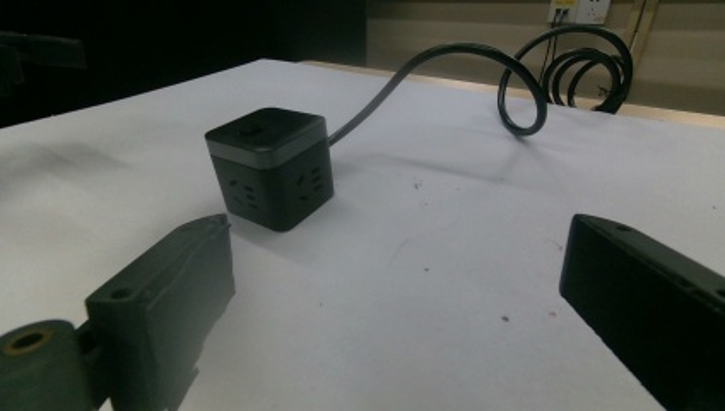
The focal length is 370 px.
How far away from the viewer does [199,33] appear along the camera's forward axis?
0.871 metres

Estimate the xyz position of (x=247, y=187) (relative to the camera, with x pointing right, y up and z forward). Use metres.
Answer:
(-0.070, 0.011, 0.226)

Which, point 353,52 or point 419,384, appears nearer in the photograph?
point 419,384

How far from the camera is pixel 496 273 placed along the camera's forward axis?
0.195 metres

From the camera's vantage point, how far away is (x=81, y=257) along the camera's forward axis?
0.739 feet

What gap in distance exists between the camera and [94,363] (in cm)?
5.8

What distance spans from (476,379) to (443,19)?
159.4 cm

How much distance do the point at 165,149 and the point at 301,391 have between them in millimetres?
295

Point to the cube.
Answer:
(269, 168)

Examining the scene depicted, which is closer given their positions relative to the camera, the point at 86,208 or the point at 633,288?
the point at 633,288

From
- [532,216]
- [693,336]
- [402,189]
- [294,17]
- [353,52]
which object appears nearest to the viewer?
[693,336]

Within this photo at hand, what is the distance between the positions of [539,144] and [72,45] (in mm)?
411

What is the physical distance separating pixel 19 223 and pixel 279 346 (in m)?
0.232

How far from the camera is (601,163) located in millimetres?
282

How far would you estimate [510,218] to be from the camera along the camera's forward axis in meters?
0.233

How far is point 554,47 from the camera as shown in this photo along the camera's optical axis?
1285 mm

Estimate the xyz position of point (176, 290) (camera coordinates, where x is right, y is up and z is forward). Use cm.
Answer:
(-3.4, -1.6, 6.7)

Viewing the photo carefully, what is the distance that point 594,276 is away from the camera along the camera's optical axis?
0.083 meters
